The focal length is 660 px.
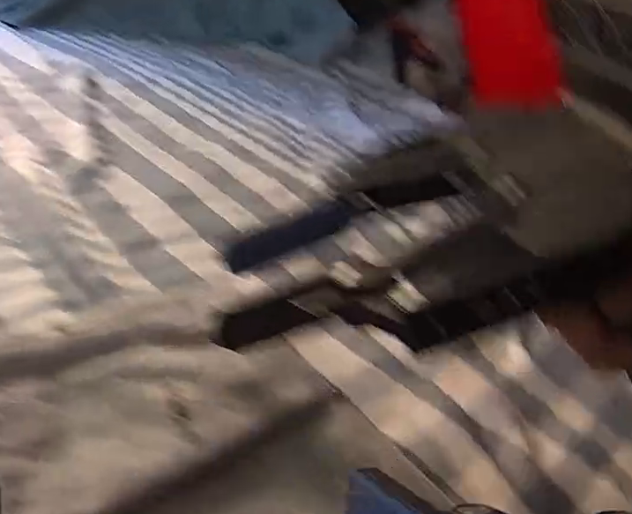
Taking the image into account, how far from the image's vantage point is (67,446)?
7.25 inches

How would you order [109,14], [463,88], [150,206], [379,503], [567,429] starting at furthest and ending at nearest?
[463,88] → [109,14] → [150,206] → [567,429] → [379,503]

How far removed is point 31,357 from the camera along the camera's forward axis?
0.20 m

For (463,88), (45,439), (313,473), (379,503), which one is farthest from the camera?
(463,88)

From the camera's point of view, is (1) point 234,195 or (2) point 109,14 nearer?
(1) point 234,195

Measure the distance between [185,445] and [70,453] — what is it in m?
0.04

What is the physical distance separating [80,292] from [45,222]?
0.244 ft

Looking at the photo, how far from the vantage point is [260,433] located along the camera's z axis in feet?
0.74

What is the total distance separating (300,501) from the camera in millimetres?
207

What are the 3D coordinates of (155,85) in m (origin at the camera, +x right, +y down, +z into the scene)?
(-0.183, -0.206, 0.739)

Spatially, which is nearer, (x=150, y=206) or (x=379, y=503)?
(x=379, y=503)

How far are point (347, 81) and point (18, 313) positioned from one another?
2.806 feet

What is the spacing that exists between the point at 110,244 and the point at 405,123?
619 mm

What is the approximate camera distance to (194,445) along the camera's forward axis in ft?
0.68

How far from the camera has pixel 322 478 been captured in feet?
0.72

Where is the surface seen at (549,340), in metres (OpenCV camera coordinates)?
(0.155, 0.051, 0.408)

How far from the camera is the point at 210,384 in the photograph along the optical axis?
22.9 centimetres

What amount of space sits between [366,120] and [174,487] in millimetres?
723

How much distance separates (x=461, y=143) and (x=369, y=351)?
0.403 ft

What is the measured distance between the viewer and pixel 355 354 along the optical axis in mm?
324

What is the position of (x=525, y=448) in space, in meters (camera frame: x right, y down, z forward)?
(0.104, 0.088, 0.294)

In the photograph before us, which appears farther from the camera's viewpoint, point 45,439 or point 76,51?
point 76,51

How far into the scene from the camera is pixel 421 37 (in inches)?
50.17
